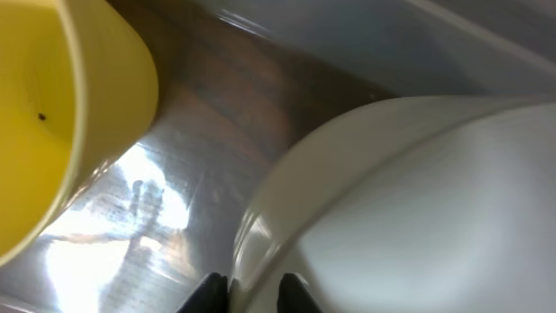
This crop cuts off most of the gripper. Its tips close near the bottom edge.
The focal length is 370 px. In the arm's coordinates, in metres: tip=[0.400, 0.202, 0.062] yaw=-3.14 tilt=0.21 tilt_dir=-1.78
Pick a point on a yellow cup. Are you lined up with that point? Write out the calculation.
Yellow cup: at (25, 75)
Going straight down, the gripper lands at: (242, 211)
Error right in the picture ≈ -0.086 m
Error up in the picture ≈ 0.059 m
Picture right, in the arm's axes = (cos(yaw), sin(yaw)) = (cos(-3.14), sin(-3.14)) = (-1.000, -0.002)
Picture up, in the arm's axes = (-sin(yaw), cos(yaw)) = (0.002, -1.000)
Move = error right * picture right + error up * picture up = -0.086 * (-1.000, -0.002) + 0.059 * (0.002, -1.000) = (0.086, -0.059) m
Goal = tip + move = (0.400, 0.202) + (0.086, -0.059) = (0.486, 0.143) m
Length of the move = sqrt(0.086^2 + (-0.059)^2) = 0.104 m
Lined up (within 0.02 m)? 0.104 >= 0.02, so no
